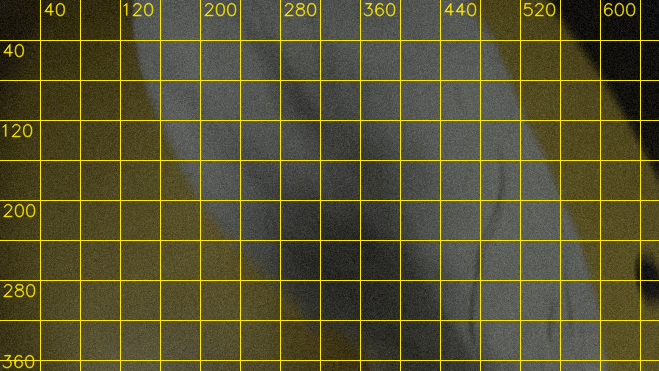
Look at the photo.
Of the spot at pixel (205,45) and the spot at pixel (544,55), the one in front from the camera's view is the spot at pixel (205,45).
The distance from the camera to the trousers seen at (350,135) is 26.5 cm.
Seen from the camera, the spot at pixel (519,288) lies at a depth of 24.9 cm.
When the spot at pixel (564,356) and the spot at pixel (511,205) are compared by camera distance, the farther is the spot at pixel (511,205).
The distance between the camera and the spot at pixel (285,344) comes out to 19.5 cm.
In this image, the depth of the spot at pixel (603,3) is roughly 36.6 cm.
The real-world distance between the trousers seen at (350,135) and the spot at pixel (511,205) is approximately 14.1 cm.
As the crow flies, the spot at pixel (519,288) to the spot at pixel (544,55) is 32.0 cm.
